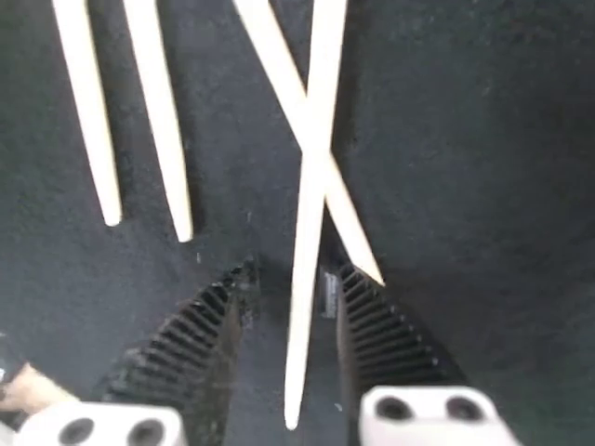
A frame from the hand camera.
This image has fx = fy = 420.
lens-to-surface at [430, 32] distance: 9.2 centimeters
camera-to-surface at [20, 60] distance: 10.3 centimeters
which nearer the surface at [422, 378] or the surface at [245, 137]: the surface at [422, 378]
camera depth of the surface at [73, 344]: 15.2 centimeters
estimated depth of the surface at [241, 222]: 12.1 centimeters
